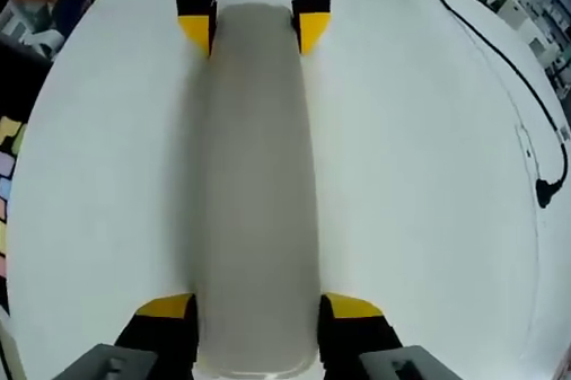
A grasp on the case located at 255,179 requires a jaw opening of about 5 cm.
